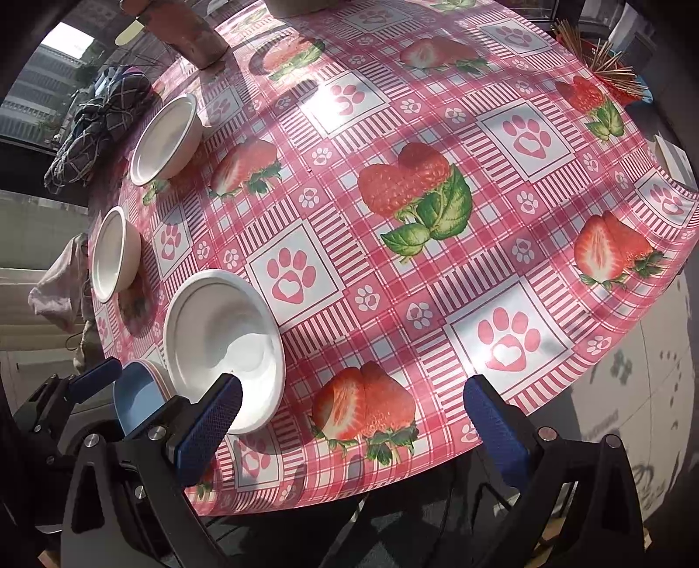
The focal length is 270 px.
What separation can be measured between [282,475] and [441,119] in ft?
1.109

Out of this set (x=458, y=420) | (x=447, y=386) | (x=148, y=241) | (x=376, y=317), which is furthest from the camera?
(x=148, y=241)

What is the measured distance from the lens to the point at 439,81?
18.7 centimetres

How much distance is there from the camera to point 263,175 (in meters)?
0.230

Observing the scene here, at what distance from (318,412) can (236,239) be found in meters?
0.174

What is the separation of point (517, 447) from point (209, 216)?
0.991 ft

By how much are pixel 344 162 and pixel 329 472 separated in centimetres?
24.9

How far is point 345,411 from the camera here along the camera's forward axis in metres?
0.198

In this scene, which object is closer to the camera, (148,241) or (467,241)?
(467,241)

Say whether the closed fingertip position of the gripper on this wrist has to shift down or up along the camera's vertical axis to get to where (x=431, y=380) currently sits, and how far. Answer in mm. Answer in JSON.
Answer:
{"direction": "down", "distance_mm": 22}

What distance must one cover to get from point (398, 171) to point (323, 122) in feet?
0.299

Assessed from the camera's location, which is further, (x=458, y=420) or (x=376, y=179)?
(x=376, y=179)

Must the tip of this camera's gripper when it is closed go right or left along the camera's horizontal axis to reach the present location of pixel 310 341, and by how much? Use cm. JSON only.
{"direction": "left", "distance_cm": 3.4}

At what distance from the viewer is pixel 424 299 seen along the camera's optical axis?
7.55 inches

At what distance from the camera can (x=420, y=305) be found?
19.2 centimetres

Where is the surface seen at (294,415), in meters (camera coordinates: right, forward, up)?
(-0.050, 0.215, -0.102)

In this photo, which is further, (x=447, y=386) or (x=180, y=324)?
(x=180, y=324)

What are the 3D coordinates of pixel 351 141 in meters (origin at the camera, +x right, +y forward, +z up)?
(-0.001, 0.207, 0.136)

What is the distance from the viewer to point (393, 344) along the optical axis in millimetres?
196

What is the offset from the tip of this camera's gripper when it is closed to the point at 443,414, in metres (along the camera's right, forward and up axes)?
(0.059, 0.031, -0.041)

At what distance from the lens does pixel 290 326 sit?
0.220m

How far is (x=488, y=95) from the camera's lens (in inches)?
6.90

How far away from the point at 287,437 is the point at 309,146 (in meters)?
0.263

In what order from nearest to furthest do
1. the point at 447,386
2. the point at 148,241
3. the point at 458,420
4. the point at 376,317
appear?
the point at 458,420
the point at 447,386
the point at 376,317
the point at 148,241

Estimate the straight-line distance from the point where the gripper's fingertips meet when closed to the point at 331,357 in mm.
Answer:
83

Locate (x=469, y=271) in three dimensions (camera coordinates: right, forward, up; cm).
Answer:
(8.5, 18.3, 1.9)

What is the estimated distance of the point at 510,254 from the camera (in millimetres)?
174
